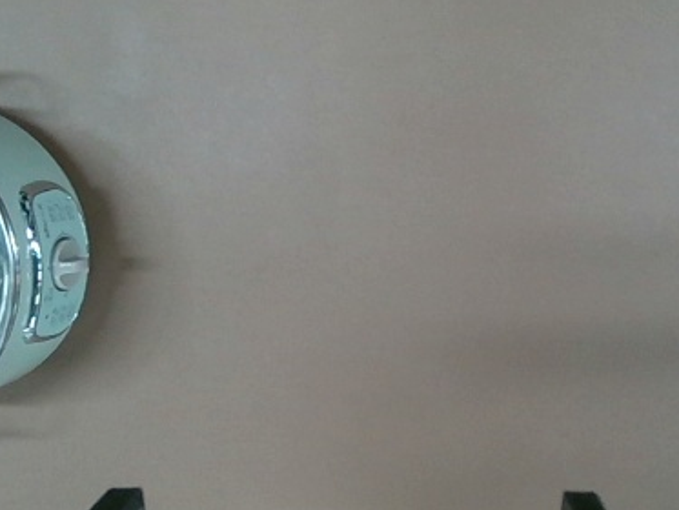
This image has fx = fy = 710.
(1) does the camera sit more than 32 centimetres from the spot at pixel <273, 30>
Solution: Yes.
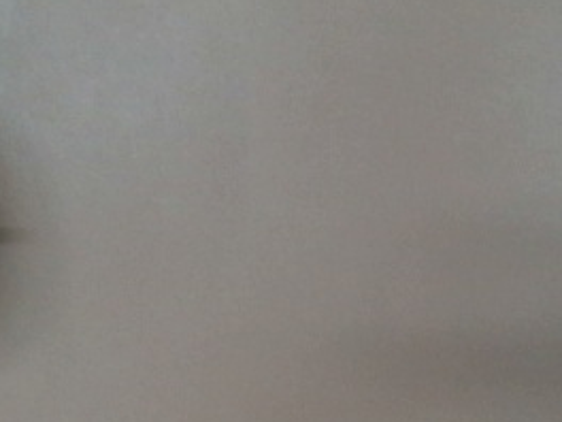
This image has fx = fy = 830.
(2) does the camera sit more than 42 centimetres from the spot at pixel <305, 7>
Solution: Yes.
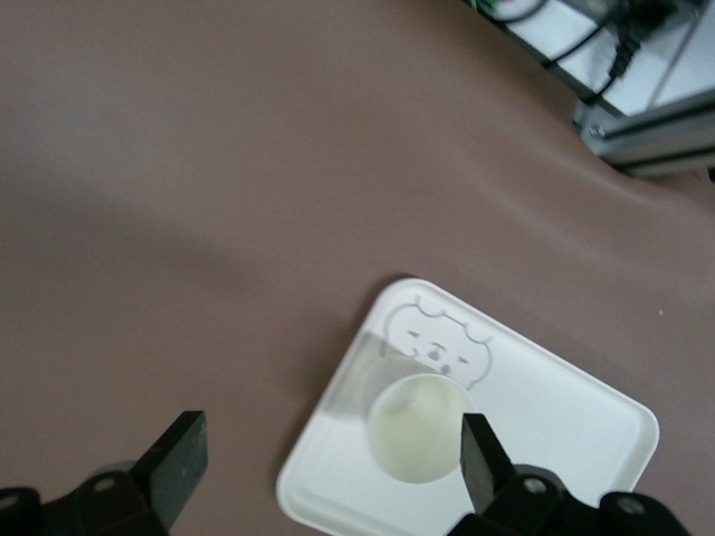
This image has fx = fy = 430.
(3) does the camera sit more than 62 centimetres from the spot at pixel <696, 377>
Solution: No.
